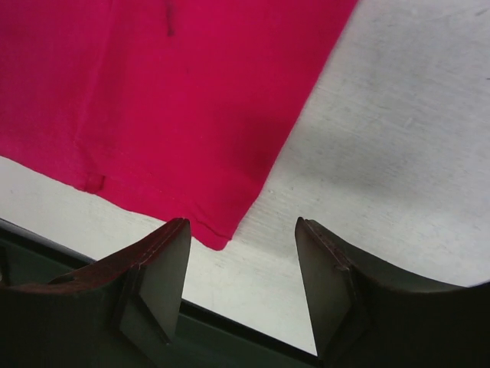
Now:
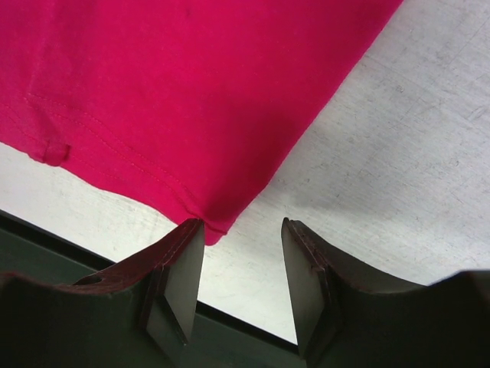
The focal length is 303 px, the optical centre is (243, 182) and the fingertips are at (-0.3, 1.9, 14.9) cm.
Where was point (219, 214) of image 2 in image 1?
[223, 221]
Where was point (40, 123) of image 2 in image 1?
[84, 160]
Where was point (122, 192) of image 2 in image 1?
[144, 211]
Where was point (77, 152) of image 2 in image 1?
[110, 181]
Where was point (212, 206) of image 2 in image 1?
[216, 214]
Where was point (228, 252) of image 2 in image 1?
[236, 261]
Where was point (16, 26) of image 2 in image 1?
[70, 91]
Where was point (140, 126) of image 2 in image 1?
[156, 153]
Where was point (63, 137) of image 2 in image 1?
[100, 169]
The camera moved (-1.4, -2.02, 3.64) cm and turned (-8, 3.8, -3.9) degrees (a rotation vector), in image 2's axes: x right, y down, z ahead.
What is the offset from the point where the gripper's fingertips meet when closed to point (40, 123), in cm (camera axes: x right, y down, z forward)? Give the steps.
In image 1: (84, 160)
Lens distortion: small
With the camera's turn undone = (84, 160) rotated by (8, -3.8, 3.9) degrees = (57, 103)
Parallax in y = 103 - 123 = -20 px
Pixels from centre = 103 - 182 = -79 px
Depth = (focal length × move down - pixels from centre × move ahead) / parallax = (303 × (-2.02) - (-79) × 3.64) / (-20) = (-612.06 - (-287.56)) / (-20) = -324.5 / (-20) = 16.2 cm
Right of the camera ≈ -11.0 cm
Down from the camera ≈ -3.3 cm
From the fingertips = (right, down, depth) - fingertips = (-11.0, -3.3, 16.2) - (-0.3, 1.9, 14.9) = (-10.7, -5.2, 1.3) cm
Between the fingers? no
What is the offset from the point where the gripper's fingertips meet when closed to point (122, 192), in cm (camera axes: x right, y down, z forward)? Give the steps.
In image 1: (144, 211)
Lens distortion: small
With the camera's turn undone = (144, 211) rotated by (8, -3.8, 3.9) degrees = (121, 161)
Parallax in y = 161 - 192 = -31 px
Pixels from centre = 161 - 182 = -21 px
Depth = (focal length × move down - pixels from centre × move ahead) / parallax = (303 × (-2.02) - (-21) × 3.64) / (-31) = (-612.06 - (-76.44)) / (-31) = -535.62 / (-31) = 17.3 cm
Right of the camera = (x - centre x) × depth / focal length = (122 - 243) × 17.3 / 303 = -6.9 cm
Down from the camera = (y - centre y) × depth / focal length = (192 - 182) × 17.3 / 303 = 0.6 cm
From the fingertips = (right, down, depth) - fingertips = (-6.9, 0.6, 17.3) - (-0.3, 1.9, 14.9) = (-6.6, -1.3, 2.4) cm
Between the fingers? no
